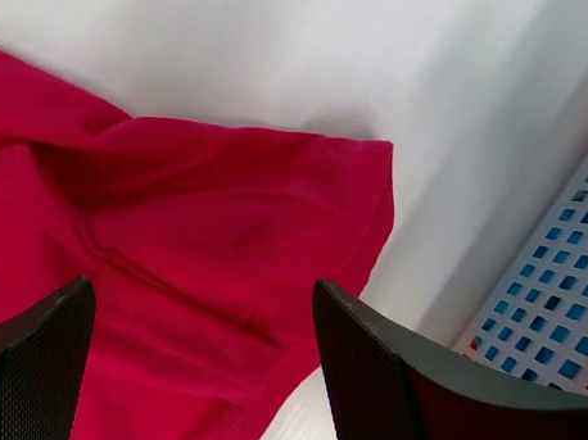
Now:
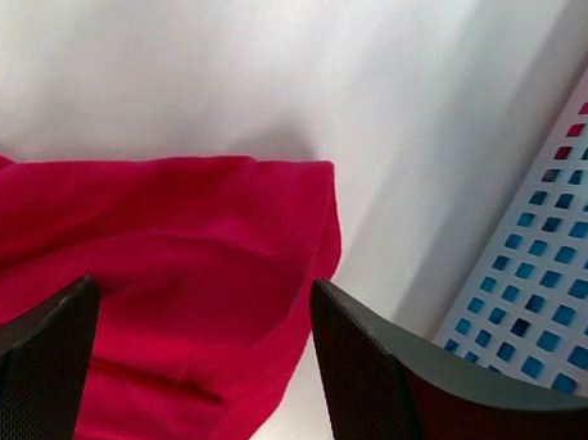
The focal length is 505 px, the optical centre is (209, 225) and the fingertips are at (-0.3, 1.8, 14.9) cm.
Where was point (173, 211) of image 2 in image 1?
[255, 169]
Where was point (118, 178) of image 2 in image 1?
[214, 138]
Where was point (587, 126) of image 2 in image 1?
out of view
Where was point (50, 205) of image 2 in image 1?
[159, 152]
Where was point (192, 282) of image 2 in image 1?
[267, 232]
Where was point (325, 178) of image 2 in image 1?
[385, 155]
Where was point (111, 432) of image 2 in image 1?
[183, 353]
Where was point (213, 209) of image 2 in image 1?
[289, 172]
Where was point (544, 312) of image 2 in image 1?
[575, 289]
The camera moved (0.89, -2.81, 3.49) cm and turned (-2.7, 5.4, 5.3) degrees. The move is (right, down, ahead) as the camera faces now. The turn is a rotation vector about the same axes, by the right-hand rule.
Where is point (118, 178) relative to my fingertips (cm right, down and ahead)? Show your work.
In image 1: (214, 138)
Lens distortion: small
With the camera's turn undone = (214, 138) rotated by (2.7, -5.4, -5.3) degrees = (157, 115)
Disparity in y = 115 - 178 = -63 px
Pixels from centre = 115 - 225 = -110 px
Depth = (focal length * move down - pixels from centre * move ahead) / disparity = (505 * (-2.81) - (-110) * 3.49) / (-63) = (-1419.05 - (-383.9)) / (-63) = -1035.15 / (-63) = 16.4 cm
Right of the camera = (x - centre x) * depth / focal length = (118 - 209) * 16.4 / 505 = -3.0 cm
Down from the camera = (y - centre y) * depth / focal length = (178 - 225) * 16.4 / 505 = -1.5 cm
From the fingertips = (right, down, depth) - fingertips = (-3.0, -1.5, 16.4) - (-0.3, 1.8, 14.9) = (-2.7, -3.3, 1.5) cm
Between the fingers? no
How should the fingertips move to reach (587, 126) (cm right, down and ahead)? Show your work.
In image 1: out of view, so can't triangulate
Depth ≈ 20.2 cm
Right of the camera ≈ 15.3 cm
Down from the camera ≈ -4.0 cm
From the fingertips = (right, down, depth) - fingertips = (15.3, -4.0, 20.2) - (-0.3, 1.8, 14.9) = (15.6, -5.8, 5.3) cm
Between the fingers? no
